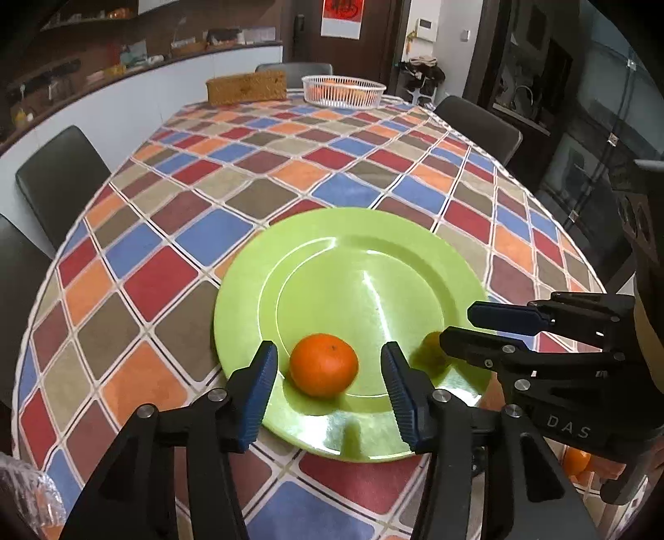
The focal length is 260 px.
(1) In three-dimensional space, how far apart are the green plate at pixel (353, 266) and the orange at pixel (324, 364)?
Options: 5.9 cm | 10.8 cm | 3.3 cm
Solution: 10.8 cm
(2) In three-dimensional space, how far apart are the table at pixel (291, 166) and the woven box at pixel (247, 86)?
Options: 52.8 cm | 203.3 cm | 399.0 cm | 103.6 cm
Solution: 52.8 cm
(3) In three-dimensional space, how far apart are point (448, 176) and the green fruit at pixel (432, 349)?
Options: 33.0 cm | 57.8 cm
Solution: 33.0 cm
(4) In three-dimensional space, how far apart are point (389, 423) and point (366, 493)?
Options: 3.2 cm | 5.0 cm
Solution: 5.0 cm
